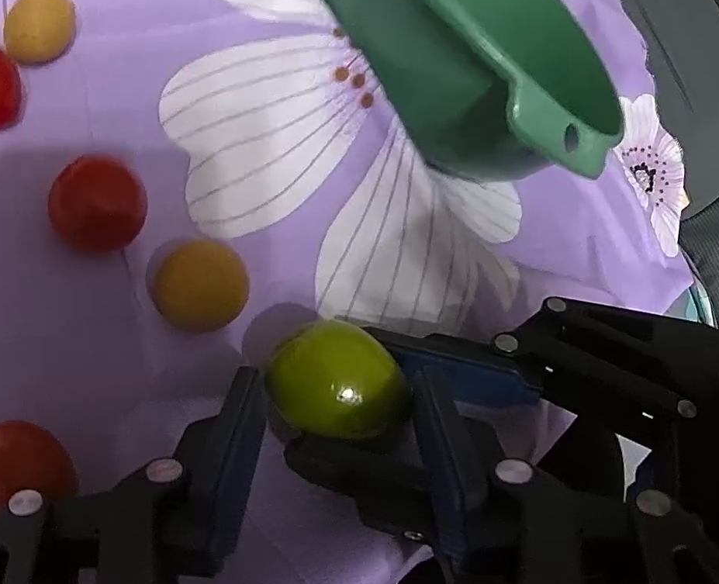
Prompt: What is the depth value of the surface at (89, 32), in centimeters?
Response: 13.8 cm

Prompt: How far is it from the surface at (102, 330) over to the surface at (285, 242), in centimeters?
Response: 6.7 cm

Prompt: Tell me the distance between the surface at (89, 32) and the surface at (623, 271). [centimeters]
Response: 40.9 cm

